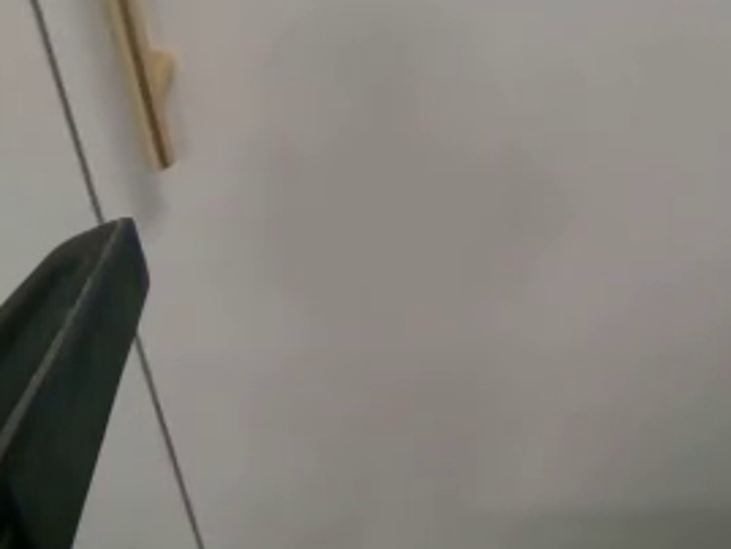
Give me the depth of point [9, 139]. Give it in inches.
13.0in

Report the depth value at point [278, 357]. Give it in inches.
15.9in

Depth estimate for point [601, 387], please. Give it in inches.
16.2in

